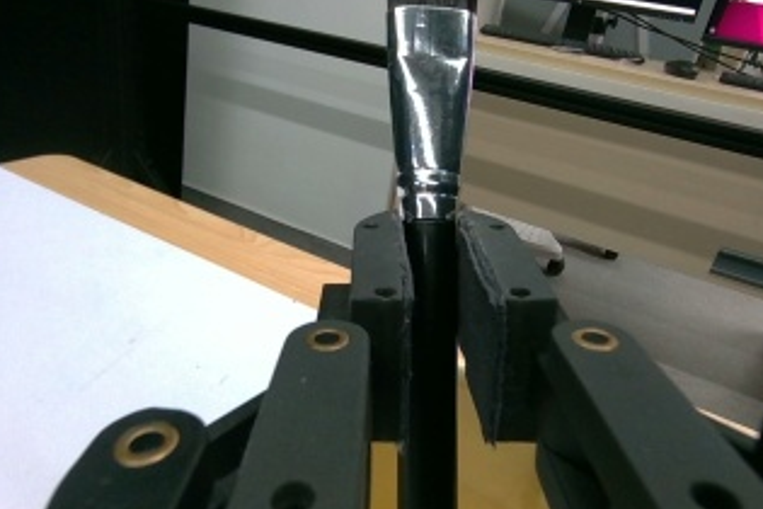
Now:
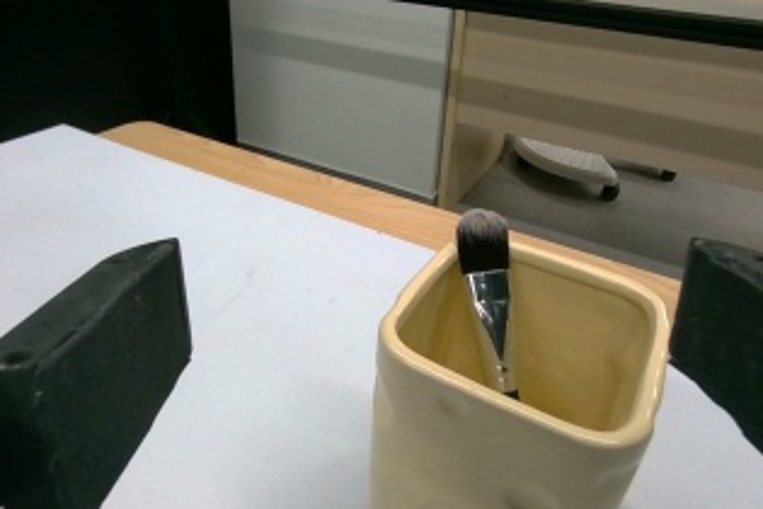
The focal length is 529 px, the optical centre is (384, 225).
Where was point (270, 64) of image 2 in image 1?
[225, 110]
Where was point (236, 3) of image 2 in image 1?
[195, 48]
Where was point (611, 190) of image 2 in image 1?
[556, 265]
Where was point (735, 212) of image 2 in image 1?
[672, 295]
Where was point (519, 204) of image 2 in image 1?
hidden
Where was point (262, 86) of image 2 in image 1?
[215, 131]
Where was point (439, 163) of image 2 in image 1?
hidden
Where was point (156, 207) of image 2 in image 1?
[41, 252]
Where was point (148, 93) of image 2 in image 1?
[91, 127]
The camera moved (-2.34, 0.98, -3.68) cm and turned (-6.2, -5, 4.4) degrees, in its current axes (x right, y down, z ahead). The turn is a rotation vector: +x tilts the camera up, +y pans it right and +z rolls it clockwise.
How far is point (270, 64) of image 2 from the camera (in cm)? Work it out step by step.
In image 1: (225, 110)
Lens distortion: small
With the camera's turn undone = (225, 110) rotated by (6.2, 5, -4.4) degrees = (260, 63)
Parallax in x = 260 - 270 = -10 px
Pixels from centre = 260 - 384 = -124 px
Depth = (focal length × move right - pixels from centre × move ahead) / parallax = (529 × (-2.34) - (-124) × (-3.68)) / (-10) = (-1237.86 - 456.32) / (-10) = -1694.18 / (-10) = 169.4 cm
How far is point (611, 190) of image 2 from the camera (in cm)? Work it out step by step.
In image 1: (556, 265)
Lens distortion: small
With the camera's turn undone = (556, 265) rotated by (6.2, 5, -4.4) degrees = (609, 193)
Parallax in y = 193 - 190 = 3 px, too small to triangulate
Estimated depth ≈ 178.9 cm
